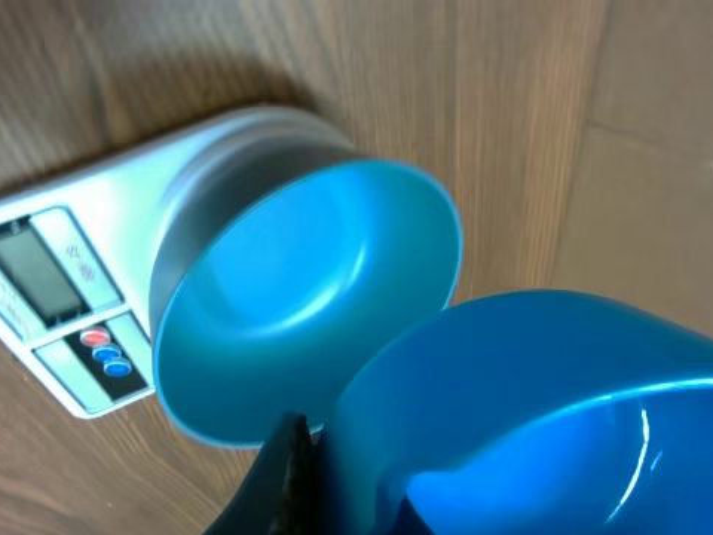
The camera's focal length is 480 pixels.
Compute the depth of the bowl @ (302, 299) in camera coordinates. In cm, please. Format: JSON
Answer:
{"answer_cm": 30.6}
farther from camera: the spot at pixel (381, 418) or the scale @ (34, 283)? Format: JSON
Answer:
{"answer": "scale @ (34, 283)"}
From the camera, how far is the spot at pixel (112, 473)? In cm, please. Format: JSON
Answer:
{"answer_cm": 35.1}
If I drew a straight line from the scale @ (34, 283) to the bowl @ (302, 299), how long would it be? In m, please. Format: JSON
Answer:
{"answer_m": 0.146}
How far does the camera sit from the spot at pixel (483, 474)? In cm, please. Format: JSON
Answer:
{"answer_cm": 10.8}
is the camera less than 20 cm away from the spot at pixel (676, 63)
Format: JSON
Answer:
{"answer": false}
